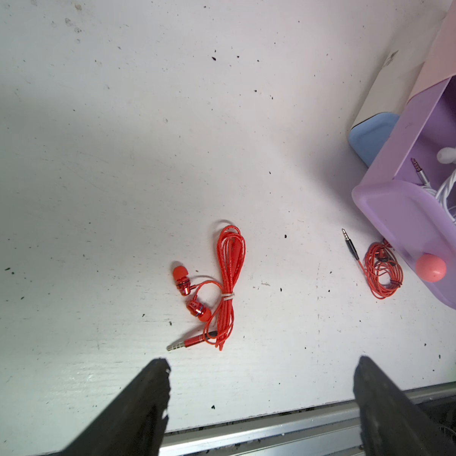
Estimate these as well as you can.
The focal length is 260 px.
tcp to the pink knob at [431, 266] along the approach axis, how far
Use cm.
12.4
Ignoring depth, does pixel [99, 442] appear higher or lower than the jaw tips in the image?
lower
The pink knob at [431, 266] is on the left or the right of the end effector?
right
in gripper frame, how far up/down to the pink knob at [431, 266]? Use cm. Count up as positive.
-4.5
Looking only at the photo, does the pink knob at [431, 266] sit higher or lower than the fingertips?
higher
